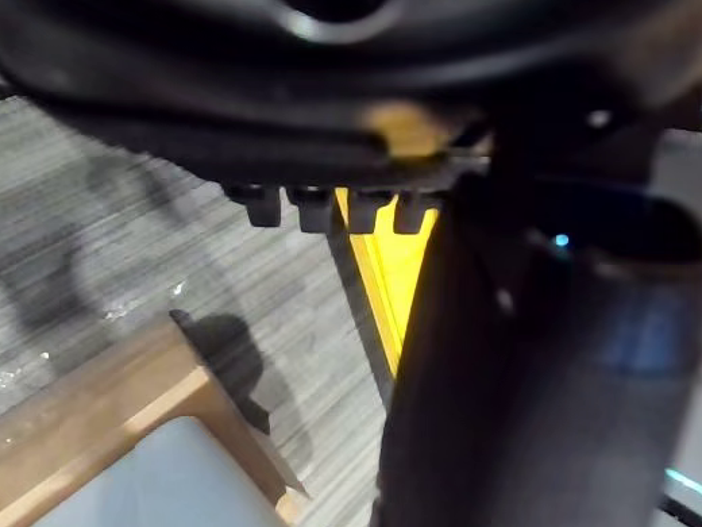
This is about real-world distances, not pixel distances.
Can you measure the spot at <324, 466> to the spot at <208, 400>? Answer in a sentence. My estimate is 74.7 cm.
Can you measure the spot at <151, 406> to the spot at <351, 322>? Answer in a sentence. My estimate is 56.8 cm.
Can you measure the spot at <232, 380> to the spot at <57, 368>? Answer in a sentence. My estimate is 31.7 cm.
